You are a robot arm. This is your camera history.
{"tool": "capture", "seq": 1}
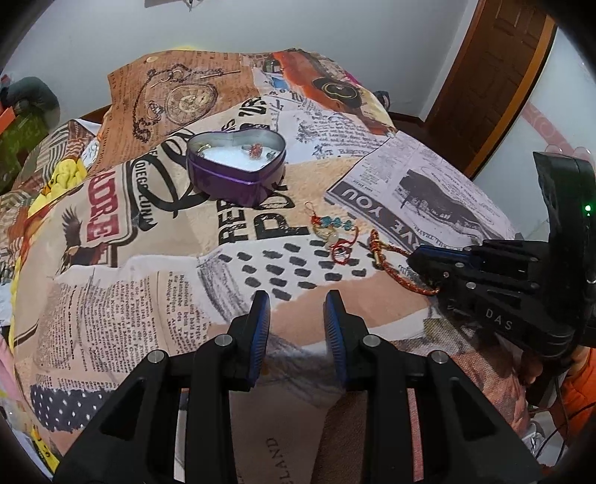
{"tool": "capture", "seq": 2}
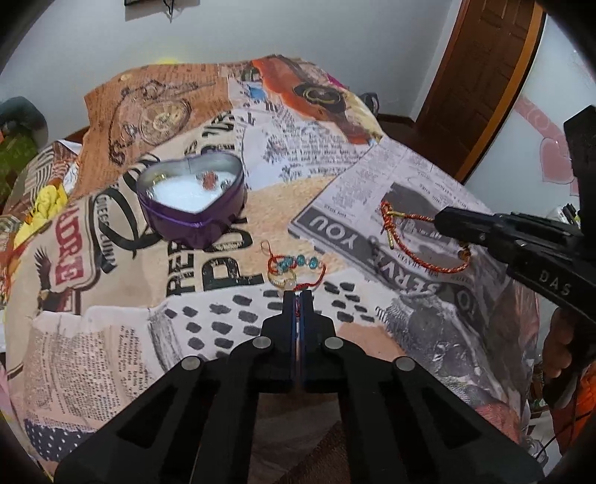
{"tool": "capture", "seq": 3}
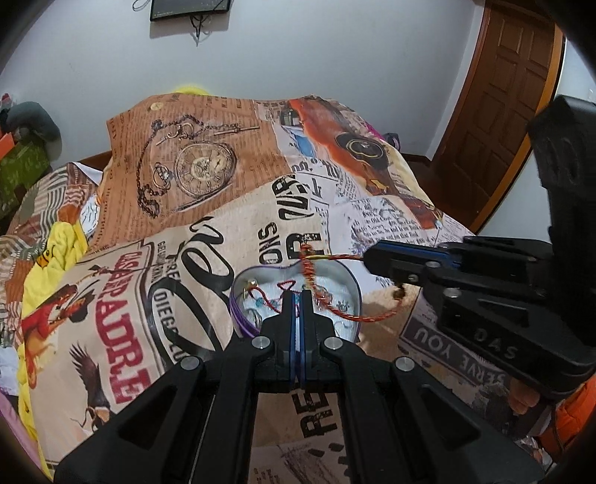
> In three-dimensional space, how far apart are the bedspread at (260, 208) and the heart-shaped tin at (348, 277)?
13.8 centimetres
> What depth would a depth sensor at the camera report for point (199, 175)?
40.3 centimetres
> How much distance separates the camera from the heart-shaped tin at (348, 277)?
18.8 centimetres
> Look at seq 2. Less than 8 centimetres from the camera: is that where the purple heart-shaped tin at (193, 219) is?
Nope
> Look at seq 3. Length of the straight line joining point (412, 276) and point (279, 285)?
10.7 centimetres
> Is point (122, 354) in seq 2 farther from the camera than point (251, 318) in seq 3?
Nope
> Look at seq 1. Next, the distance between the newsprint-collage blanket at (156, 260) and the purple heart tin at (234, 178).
8.9 centimetres
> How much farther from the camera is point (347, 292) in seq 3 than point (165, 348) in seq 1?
7.1 centimetres
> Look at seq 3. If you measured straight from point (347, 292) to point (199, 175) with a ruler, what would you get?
36.2 centimetres
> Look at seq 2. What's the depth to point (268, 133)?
27.9 centimetres
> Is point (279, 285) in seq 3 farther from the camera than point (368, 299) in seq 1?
Yep
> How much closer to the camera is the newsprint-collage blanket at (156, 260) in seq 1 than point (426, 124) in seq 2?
151.6 centimetres
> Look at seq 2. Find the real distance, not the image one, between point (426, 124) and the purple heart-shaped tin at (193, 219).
221.7 centimetres
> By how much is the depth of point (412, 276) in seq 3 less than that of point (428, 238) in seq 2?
8.2 centimetres
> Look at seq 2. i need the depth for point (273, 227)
19.2 centimetres
